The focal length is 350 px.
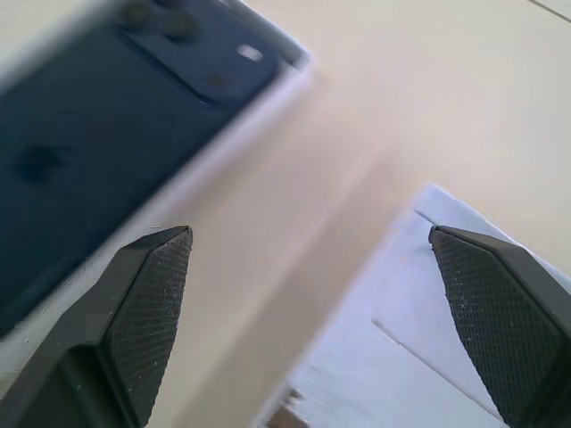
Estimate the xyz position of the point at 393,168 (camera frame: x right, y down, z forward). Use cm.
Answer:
(5.4, -2.2, 16.9)

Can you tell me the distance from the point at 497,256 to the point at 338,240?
0.287ft

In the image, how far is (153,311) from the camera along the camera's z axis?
0.239 ft

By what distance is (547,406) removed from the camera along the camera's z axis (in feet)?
0.20

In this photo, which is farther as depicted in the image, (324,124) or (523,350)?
(324,124)

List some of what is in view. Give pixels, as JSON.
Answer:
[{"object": "lid", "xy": [429, 302]}, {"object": "phone", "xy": [98, 134]}]

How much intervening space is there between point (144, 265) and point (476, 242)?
7.4cm

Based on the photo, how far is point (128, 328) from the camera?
62 millimetres

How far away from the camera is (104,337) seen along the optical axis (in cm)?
5.6

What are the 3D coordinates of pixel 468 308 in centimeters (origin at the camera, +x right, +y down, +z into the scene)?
(4.4, 2.2, 8.2)

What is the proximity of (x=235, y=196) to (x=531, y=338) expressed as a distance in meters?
0.12

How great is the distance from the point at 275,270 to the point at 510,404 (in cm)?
9.7

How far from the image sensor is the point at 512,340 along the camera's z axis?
66 mm

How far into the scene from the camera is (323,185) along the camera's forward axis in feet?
0.55

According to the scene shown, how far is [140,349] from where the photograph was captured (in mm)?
66

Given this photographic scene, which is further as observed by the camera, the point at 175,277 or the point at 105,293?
the point at 175,277

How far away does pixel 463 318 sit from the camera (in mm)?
86
